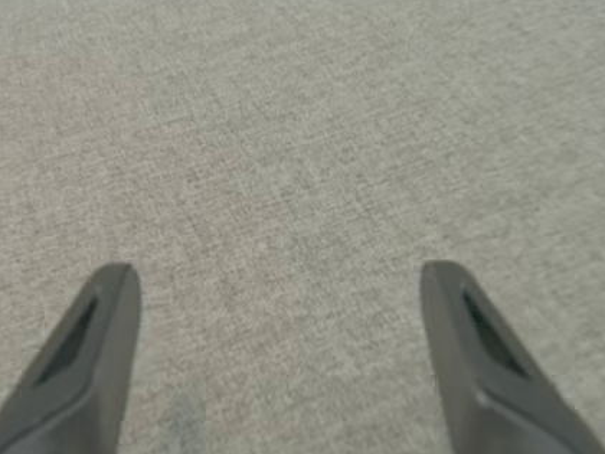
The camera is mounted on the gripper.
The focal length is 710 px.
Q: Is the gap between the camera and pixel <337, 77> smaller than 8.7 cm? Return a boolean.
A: false
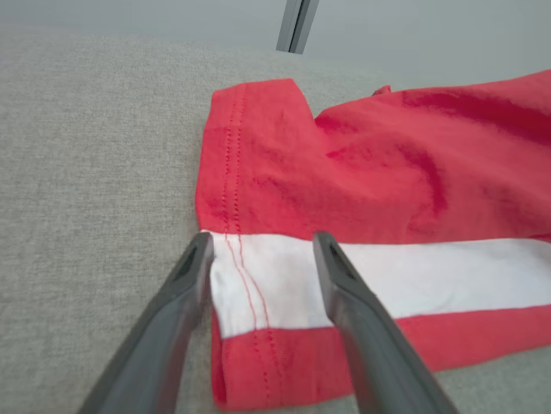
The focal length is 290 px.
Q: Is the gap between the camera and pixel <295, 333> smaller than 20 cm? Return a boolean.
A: true
